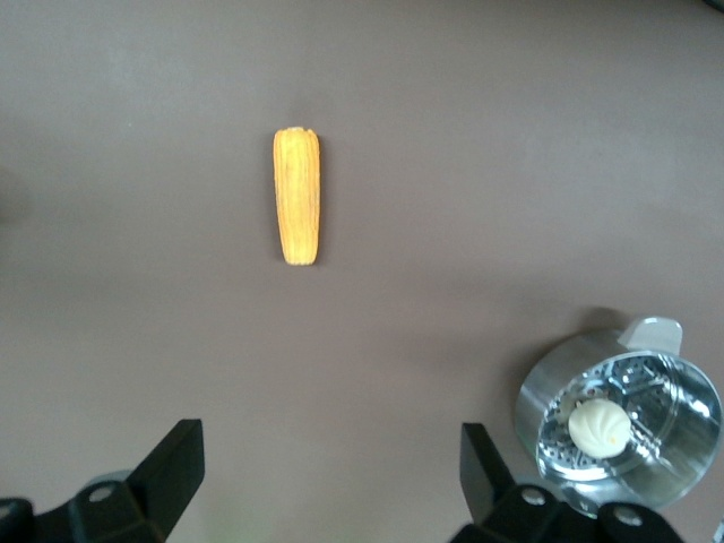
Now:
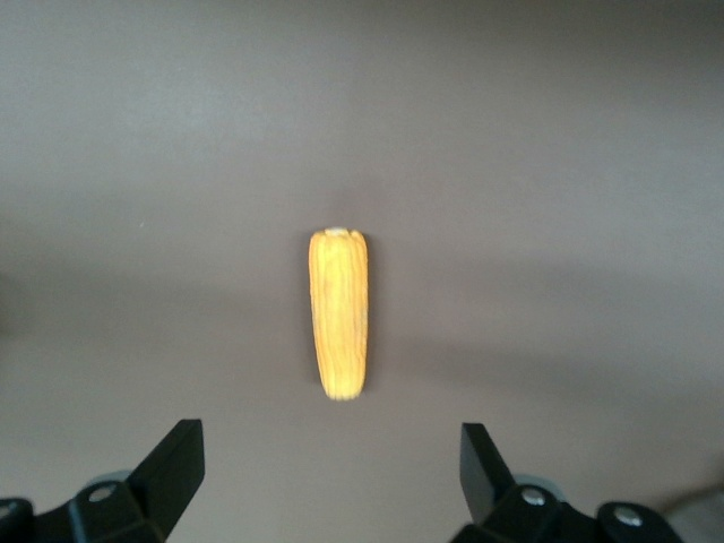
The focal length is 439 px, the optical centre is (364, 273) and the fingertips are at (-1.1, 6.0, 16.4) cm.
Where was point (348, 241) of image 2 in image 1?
[305, 134]
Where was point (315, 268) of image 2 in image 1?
[278, 157]
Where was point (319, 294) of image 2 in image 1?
[282, 178]
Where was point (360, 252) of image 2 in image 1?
[314, 145]
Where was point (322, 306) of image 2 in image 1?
[284, 186]
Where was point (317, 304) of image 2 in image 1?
[280, 186]
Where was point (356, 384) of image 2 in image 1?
[311, 251]
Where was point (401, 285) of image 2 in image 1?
[345, 177]
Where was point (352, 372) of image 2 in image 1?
[308, 242]
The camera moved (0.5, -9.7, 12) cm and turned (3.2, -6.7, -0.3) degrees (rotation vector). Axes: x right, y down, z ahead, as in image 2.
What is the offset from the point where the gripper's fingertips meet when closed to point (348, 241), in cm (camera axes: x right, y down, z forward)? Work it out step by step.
Match in image 1: (305, 134)
Lens distortion: small
With the camera's turn undone = (305, 134) rotated by (-3.2, 6.7, 0.3) degrees = (358, 161)
Parallax in y = 161 − 241 = -80 px
Pixels from centre = 161 − 273 = -112 px
Depth = (focal length × move down − pixels from centre × move ahead) ÷ parallax = (439 × (-9.7) − (-112) × 12) ÷ (-80) = (-4258.3 − (-1344)) ÷ (-80) = -2914.3 ÷ (-80) = 36.4 cm
Right of the camera = (x − centre x) × depth ÷ focal length = (348 − 364) × 36.4 ÷ 439 = -1.3 cm
Down from the camera = (y − centre y) × depth ÷ focal length = (241 − 273) × 36.4 ÷ 439 = -2.7 cm
Offset = (right, down, depth) − fingertips = (-1.3, -2.7, 36.4) − (-1.1, 6.0, 16.4) = (-0.2, -8.7, 20.0) cm
Would closing now pinch that exact spot? no
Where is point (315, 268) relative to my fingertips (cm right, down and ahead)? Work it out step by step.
Match in image 1: (278, 157)
Lens distortion: small
With the camera's turn undone = (278, 157) rotated by (-3.2, 6.7, 0.3) degrees = (332, 184)
Parallax in y = 184 − 268 = -84 px
Pixels from centre = 184 − 273 = -89 px
Depth = (focal length × move down − pixels from centre × move ahead) ÷ parallax = (439 × (-9.7) − (-89) × 12) ÷ (-84) = (-4258.3 − (-1068)) ÷ (-84) = -3190.3 ÷ (-84) = 38.0 cm
Right of the camera = (x − centre x) × depth ÷ focal length = (315 − 364) × 38.0 ÷ 439 = -4.2 cm
Down from the camera = (y − centre y) × depth ÷ focal length = (268 − 273) × 38.0 ÷ 439 = -0.4 cm
Offset = (right, down, depth) − fingertips = (-4.2, -0.4, 38.0) − (-1.1, 6.0, 16.4) = (-3.1, -6.4, 21.6) cm
Would closing now pinch that exact spot? no
